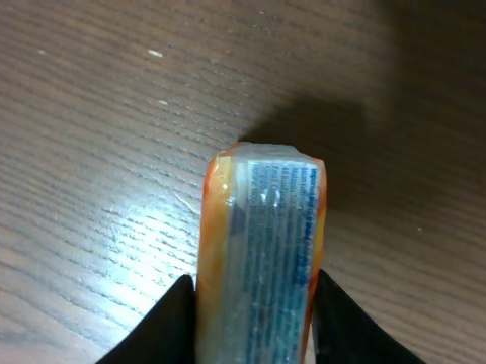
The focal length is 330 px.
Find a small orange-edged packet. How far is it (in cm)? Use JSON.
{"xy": [264, 187], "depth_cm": 7.2}
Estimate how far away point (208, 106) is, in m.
0.121
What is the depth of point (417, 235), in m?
0.123
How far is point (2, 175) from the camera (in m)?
0.131
